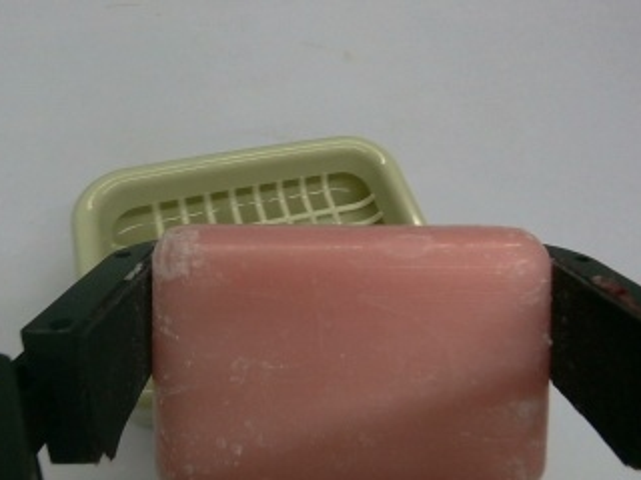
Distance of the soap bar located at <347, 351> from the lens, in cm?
approx. 7.5 centimeters

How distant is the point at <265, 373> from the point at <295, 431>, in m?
approx. 0.011 meters

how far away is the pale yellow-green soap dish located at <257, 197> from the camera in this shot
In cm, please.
approx. 17.4 centimeters

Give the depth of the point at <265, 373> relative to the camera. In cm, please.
approx. 7.4 centimeters

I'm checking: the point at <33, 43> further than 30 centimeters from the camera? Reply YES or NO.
NO

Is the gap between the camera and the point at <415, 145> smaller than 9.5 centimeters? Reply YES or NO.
NO

